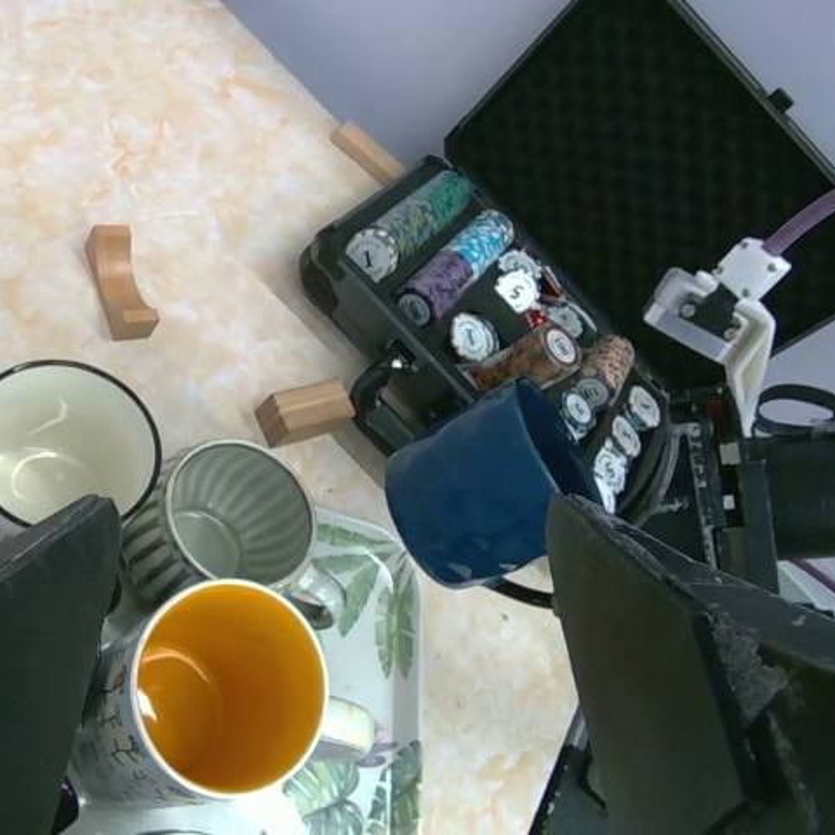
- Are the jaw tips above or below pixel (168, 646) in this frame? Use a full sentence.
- The jaw tips appear above pixel (168, 646) in the frame.
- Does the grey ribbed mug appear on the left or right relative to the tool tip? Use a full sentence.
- Relative to the gripper, the grey ribbed mug is on the left.
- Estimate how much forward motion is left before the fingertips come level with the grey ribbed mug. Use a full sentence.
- In the pointing direction, the distance still to close between the jaws and the grey ribbed mug is 16.9 centimeters.
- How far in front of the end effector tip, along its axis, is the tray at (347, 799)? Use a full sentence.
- The tray at (347, 799) lies ahead of the gripper tips, along the gripper axis, by 3.0 centimeters.
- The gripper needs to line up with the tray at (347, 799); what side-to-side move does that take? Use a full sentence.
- To line the gripper up with the tray at (347, 799), it needs to move 0.9 centimeters right.
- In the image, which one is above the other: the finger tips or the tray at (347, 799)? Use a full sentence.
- The finger tips appear above the tray at (347, 799) in the image.
